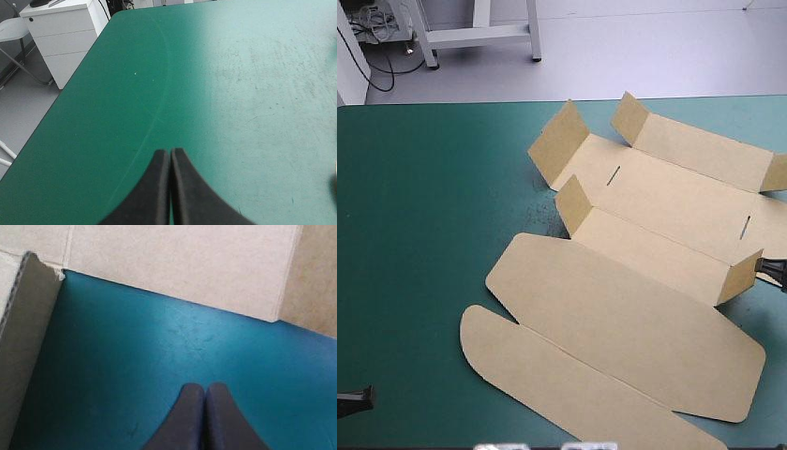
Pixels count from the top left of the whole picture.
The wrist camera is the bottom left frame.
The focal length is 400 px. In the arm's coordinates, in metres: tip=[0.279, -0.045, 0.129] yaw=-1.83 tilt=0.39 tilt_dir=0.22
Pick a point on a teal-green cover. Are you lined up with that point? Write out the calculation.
Teal-green cover: pixel (144, 342)
Where the gripper would land: (224, 378)
Offset right in the image ≈ -0.038 m
Offset up in the image ≈ 0.015 m
Image right, in the arm's axes = (cos(yaw), sin(yaw)) = (cos(-1.83), sin(-1.83)) = (-0.256, -0.967)
Image up, in the arm's axes = (-sin(yaw), cos(yaw)) = (0.967, -0.256)
Move = offset right × image right + offset up × image up = -0.038 × (-0.256, -0.967) + 0.015 × (0.967, -0.256) = (0.024, 0.033) m
New position = tip + move = (0.279, -0.045) + (0.024, 0.033) = (0.303, -0.012) m
Length of the move = √(0.024² + 0.033²) = 0.041 m
Lined up (within 0.02 m)? 0.041 ≥ 0.02, so no
